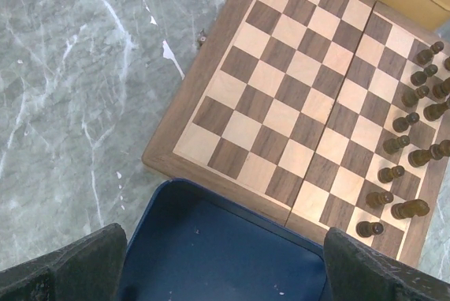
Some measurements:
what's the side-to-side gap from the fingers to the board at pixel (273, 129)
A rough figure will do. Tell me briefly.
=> Estimate: 4 cm right.
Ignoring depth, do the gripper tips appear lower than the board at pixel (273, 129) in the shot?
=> Yes.
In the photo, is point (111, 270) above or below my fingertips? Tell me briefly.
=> In the photo, point (111, 270) is below the fingertips.
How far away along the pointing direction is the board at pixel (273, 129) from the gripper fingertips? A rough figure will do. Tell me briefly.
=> About 17 cm along the axis.
